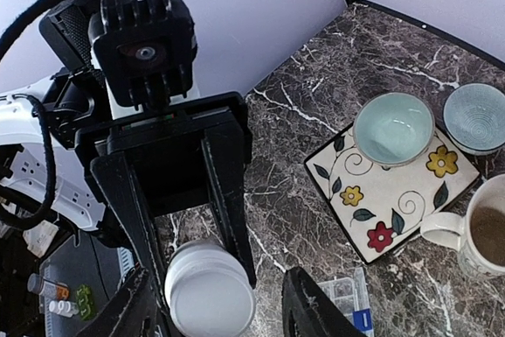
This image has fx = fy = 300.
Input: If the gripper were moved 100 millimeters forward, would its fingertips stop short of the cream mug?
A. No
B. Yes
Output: A.
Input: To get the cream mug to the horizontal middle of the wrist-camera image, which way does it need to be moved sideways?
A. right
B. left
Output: B.
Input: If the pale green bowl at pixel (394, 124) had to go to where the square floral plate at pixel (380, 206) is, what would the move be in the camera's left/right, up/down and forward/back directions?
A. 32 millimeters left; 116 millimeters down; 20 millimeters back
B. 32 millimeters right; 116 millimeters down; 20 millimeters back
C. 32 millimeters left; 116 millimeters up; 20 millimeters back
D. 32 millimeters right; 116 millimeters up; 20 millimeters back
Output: A.
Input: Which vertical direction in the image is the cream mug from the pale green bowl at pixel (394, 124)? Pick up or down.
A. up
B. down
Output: B.
